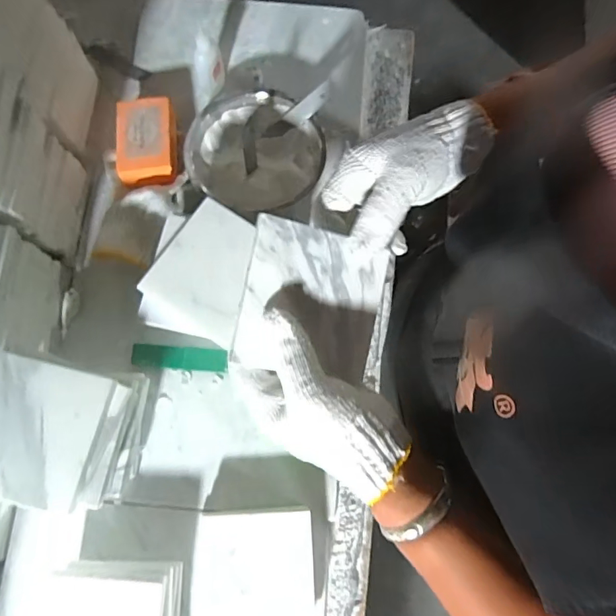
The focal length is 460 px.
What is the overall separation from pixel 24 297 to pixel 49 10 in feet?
0.882

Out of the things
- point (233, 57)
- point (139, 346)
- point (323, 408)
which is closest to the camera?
point (323, 408)

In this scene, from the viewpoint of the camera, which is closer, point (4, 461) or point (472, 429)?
point (472, 429)

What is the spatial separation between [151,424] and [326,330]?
0.797 ft

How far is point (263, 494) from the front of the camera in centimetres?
45.4

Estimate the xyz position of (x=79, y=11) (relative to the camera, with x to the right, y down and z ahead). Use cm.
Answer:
(-29.4, -38.2, 59.4)

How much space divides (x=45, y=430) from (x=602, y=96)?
0.394 m

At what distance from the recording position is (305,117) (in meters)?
0.506

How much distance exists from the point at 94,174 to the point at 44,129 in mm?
97

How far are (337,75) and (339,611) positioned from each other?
586 millimetres

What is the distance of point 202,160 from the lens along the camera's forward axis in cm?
51.3

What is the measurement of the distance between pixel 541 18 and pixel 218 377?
1774 millimetres

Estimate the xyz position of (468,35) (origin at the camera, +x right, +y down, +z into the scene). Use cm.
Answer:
(55.2, -93.5, 158.1)

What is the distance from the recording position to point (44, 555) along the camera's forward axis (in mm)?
433

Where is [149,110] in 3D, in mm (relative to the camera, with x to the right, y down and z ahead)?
(-175, -217, 507)

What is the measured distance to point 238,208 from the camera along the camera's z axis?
1.599 ft

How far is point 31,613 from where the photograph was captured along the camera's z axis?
42.1 centimetres

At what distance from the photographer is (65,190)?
19.16 inches

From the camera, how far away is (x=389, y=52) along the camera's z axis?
1.929 feet

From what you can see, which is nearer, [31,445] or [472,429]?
[472,429]

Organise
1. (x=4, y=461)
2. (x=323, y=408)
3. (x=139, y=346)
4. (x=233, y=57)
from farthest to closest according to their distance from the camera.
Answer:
(x=233, y=57) > (x=139, y=346) > (x=4, y=461) > (x=323, y=408)

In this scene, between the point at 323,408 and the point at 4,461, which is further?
the point at 4,461

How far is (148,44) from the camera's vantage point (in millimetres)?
565
